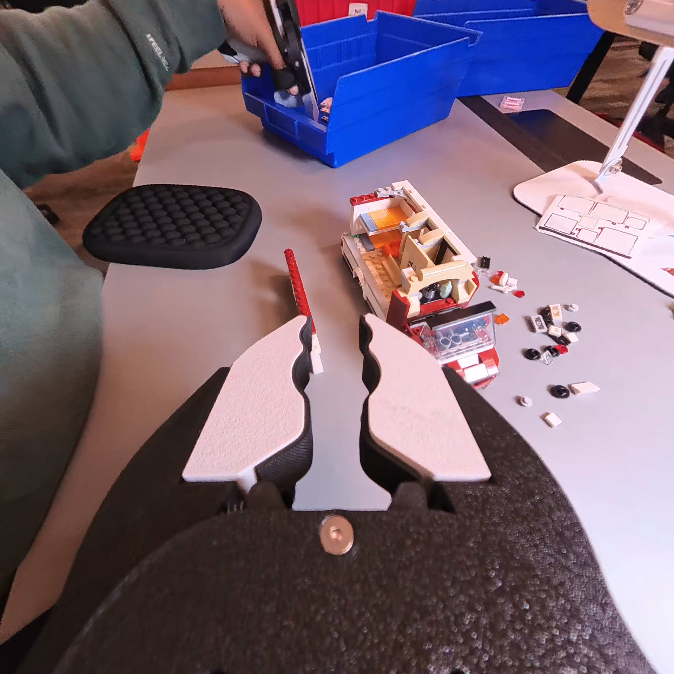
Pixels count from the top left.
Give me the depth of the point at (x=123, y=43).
~29.8 centimeters.
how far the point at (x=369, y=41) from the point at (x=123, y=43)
~42.2 centimeters.
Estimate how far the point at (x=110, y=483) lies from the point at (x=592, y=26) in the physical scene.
~90.2 centimeters.
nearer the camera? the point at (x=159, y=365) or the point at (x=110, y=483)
The point at (x=110, y=483).
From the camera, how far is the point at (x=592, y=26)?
~48.0 centimeters.
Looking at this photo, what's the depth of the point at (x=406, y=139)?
~45.2 centimeters.
